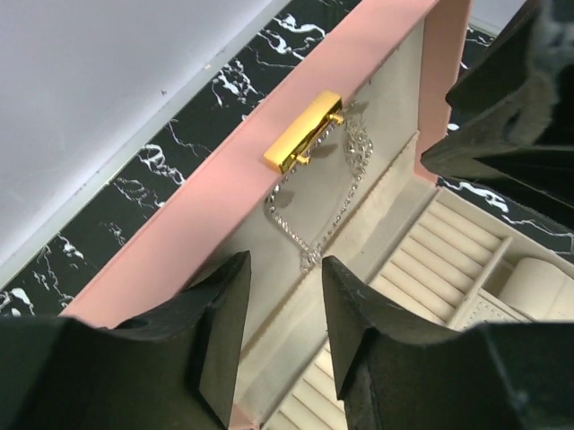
In this image, which is closer: the spot at pixel (369, 270) or the spot at pixel (309, 90)?
=> The spot at pixel (309, 90), it seems.
From where this photo was taken, how far away is the spot at pixel (326, 170), in centimeters?
=> It's roughly 17.1 centimetres from the lens.
Camera-wise, the spot at pixel (321, 245) or the spot at pixel (148, 265), which is closer?
=> Should be the spot at pixel (148, 265).
depth from camera for the spot at pixel (168, 122)
(Unit: centimeters)
=> Estimated at 42.2 centimetres.
